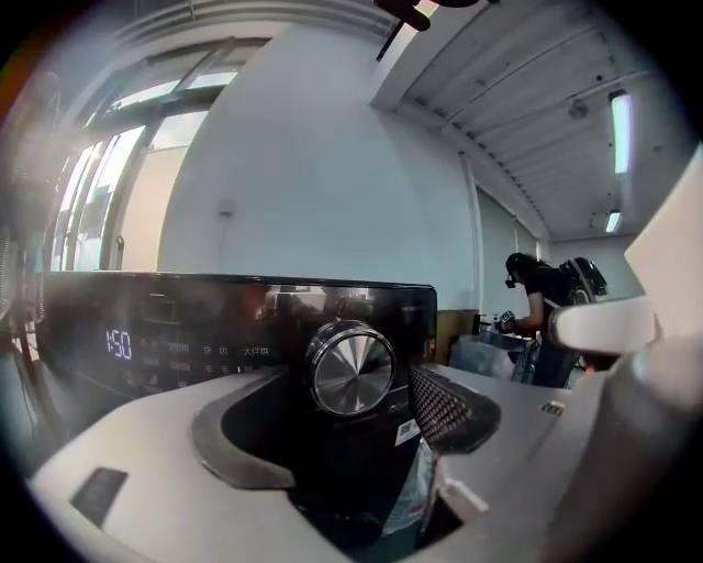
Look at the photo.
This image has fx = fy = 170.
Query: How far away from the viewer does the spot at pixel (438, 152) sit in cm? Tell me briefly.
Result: Estimated at 122.4 cm.
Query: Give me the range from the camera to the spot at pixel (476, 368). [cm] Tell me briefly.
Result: Depth: 91.4 cm.
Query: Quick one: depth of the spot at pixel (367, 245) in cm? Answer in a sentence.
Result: Its depth is about 96.4 cm.
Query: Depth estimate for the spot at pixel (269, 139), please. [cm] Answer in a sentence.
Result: I'd say 73.9 cm.
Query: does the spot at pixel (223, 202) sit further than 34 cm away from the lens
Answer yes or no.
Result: Yes
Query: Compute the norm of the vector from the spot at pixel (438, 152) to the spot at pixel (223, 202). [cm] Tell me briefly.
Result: approx 180.0 cm
